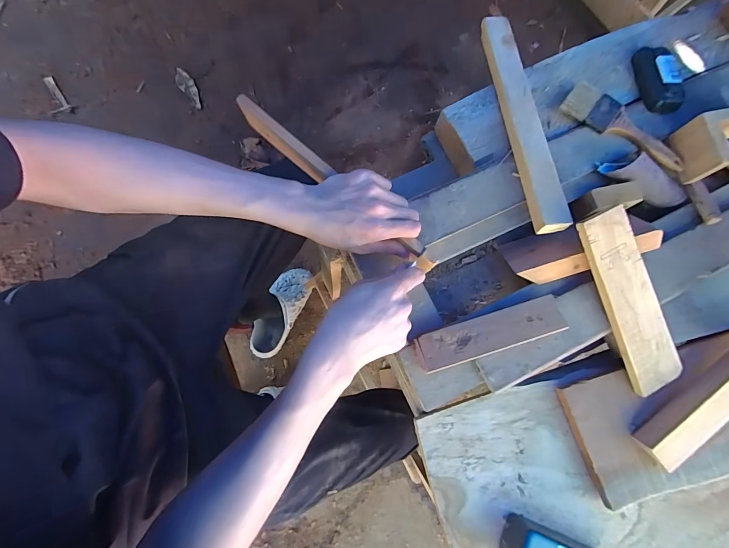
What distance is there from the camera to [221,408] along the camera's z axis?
51.4cm

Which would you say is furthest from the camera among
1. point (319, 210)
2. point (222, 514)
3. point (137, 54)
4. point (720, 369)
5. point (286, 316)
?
point (137, 54)

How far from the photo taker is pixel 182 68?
4.099ft

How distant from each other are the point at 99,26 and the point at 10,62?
0.33m

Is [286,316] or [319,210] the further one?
[286,316]

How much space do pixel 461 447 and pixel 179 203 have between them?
0.45 metres

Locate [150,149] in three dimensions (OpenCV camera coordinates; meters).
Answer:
(-0.216, -0.126, 0.356)

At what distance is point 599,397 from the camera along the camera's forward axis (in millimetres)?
456

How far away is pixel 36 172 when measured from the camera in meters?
0.31

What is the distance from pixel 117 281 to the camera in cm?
45.1

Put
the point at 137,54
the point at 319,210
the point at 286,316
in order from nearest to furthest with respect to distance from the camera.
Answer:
the point at 319,210, the point at 286,316, the point at 137,54

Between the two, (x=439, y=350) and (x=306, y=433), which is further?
(x=439, y=350)

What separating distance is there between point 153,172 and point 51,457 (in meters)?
0.28

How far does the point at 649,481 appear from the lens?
1.421ft

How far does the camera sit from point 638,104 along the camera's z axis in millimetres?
517

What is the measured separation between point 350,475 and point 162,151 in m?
0.50

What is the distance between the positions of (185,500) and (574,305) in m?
0.47

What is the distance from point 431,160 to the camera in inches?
22.47

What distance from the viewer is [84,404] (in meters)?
0.36

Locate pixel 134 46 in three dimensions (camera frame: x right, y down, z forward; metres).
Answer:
(-0.824, -0.815, 1.259)

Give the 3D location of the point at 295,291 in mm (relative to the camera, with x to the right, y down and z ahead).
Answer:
(-211, 52, 1073)

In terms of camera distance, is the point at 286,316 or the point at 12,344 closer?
the point at 12,344

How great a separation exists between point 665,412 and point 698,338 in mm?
123
